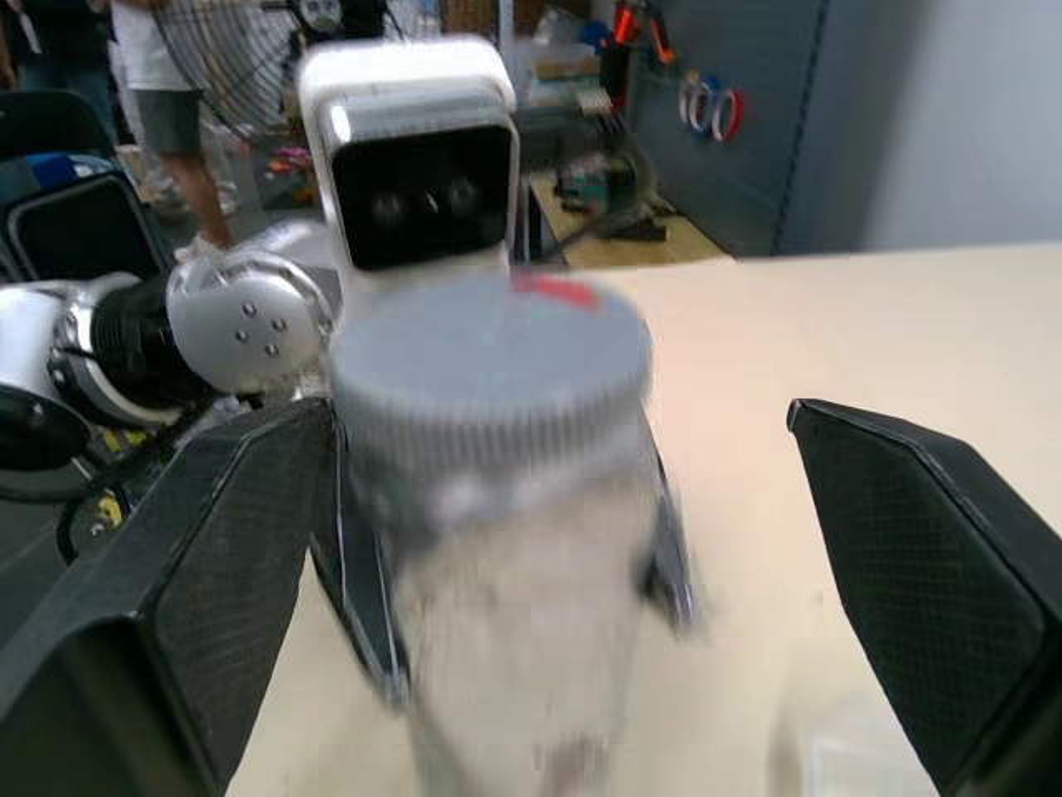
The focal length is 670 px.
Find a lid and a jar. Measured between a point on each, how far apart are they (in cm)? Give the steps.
Lid: pixel (418, 399), depth ≈ 8.1 cm
Jar: pixel (488, 391), depth ≈ 8.1 cm
Offset in the image plane ≈ 0.8 cm
Depth offset = 8.1 - 8.1 = 0.0 cm
Straight-line distance = sqrt(offset in the image plane^2 + depth offset^2) = sqrt(0.8^2 + 0.0^2) = 0.8 cm
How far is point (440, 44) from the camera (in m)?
0.15
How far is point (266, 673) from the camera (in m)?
0.07
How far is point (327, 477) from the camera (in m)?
0.09
